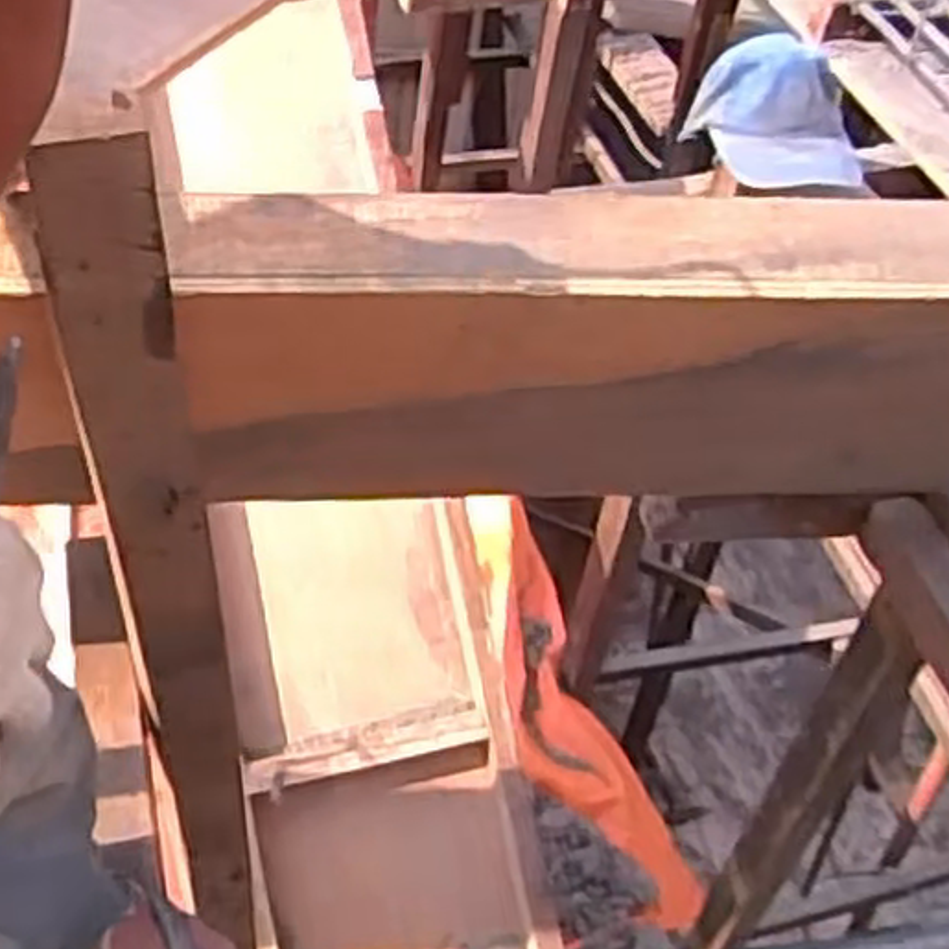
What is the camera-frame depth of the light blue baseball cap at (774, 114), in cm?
146.3
